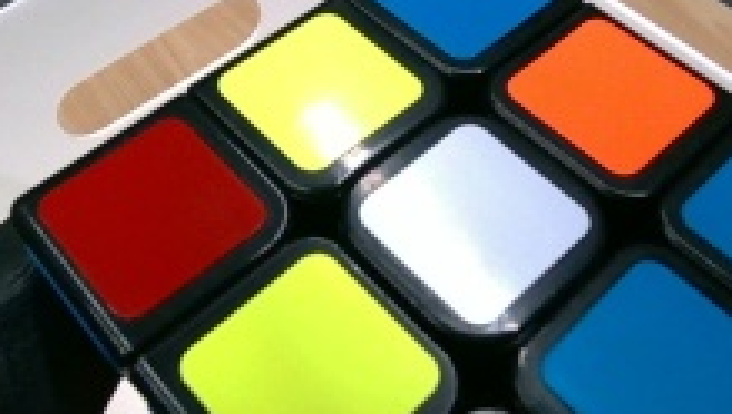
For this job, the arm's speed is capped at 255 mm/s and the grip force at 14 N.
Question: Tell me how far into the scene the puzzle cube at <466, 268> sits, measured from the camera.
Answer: About 6.7 centimetres.

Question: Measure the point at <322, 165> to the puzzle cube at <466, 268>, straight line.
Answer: About 1.8 centimetres.

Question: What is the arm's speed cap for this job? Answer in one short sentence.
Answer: The arm's speed is capped at 255 mm/s.

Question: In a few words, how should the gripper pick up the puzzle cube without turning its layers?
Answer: Grip opposite sides evenly, without twisting.

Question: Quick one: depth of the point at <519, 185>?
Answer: About 7.1 centimetres.

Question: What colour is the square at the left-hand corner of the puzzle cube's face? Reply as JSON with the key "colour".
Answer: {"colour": "dark red"}

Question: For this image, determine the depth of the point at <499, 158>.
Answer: About 7.3 centimetres.

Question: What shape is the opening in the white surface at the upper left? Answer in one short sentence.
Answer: It is a long slot with rounded ends.

